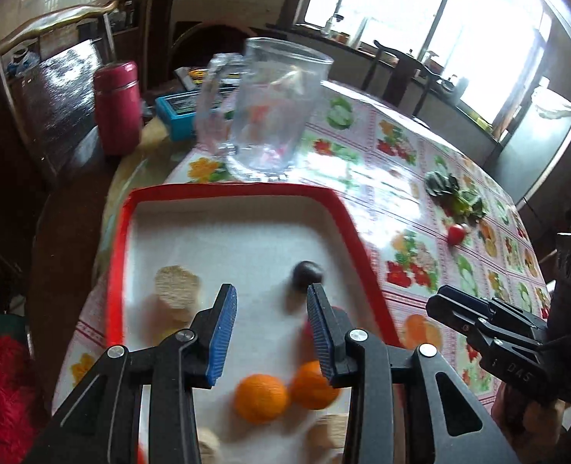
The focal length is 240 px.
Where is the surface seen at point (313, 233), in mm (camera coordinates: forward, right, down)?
(237, 28, 2)

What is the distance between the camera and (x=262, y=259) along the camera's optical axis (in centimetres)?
20.6

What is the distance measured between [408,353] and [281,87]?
212 millimetres

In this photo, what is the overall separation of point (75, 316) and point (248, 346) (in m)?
0.17

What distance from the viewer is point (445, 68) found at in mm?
1063

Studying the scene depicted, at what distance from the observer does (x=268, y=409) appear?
11.5 cm

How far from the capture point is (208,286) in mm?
178

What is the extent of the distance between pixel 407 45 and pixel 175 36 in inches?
63.04

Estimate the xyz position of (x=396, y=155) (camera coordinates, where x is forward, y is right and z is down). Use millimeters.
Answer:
(380, 202, -137)

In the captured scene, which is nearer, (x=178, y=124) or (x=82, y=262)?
(x=82, y=262)

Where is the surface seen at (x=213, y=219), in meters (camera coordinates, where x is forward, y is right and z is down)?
(0.212, -0.066, -0.011)

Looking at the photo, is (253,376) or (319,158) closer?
(253,376)

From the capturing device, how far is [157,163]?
0.818 feet

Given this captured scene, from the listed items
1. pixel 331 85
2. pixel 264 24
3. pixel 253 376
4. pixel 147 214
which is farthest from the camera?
pixel 264 24

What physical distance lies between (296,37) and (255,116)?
142.9 centimetres

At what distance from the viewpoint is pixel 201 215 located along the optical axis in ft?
0.69

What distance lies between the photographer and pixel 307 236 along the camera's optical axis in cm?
23.4

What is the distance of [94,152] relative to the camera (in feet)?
0.88

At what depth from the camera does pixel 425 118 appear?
1253 mm

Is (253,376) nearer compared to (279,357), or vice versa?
(253,376)

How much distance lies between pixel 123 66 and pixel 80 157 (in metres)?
0.16

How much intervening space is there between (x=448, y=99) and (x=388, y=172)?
1.50m

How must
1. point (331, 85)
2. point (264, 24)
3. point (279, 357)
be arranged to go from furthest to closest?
point (264, 24) > point (331, 85) > point (279, 357)
